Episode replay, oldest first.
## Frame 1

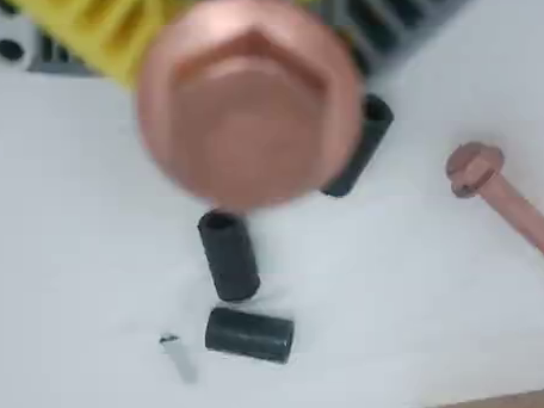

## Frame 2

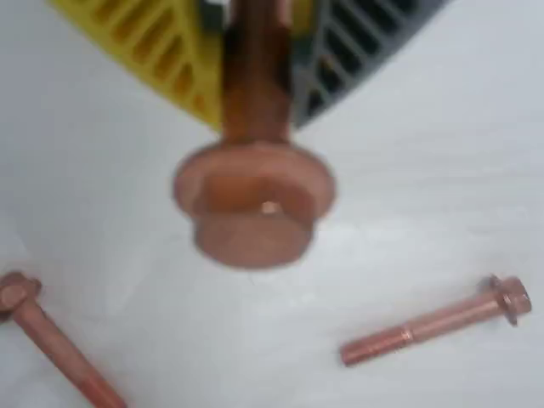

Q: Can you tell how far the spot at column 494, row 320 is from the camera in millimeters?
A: 213
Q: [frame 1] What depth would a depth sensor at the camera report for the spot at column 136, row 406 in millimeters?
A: 292
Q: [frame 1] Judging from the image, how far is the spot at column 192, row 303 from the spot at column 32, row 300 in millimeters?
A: 75
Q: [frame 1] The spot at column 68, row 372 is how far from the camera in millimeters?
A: 277
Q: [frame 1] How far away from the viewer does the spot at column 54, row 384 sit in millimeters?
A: 283
